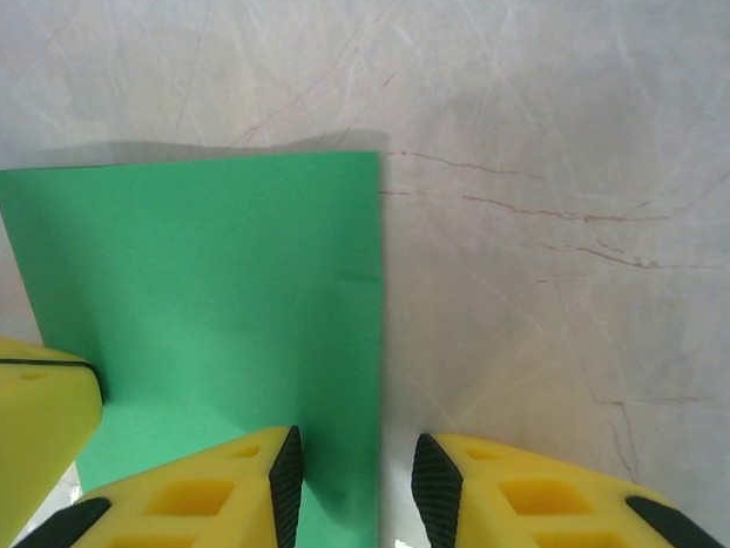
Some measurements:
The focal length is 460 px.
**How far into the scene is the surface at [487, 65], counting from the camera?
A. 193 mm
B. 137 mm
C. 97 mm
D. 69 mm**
D.

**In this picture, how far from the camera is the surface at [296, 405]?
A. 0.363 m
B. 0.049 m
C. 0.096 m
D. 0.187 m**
C.

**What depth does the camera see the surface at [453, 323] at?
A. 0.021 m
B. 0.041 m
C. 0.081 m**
C.

